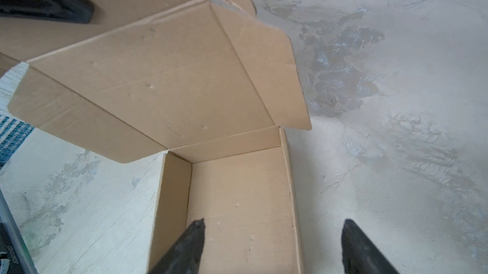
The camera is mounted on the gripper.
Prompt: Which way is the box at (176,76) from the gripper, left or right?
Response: left

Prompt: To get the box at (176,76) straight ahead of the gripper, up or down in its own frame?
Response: up

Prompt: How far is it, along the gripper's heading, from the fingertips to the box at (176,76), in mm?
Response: about 98 mm

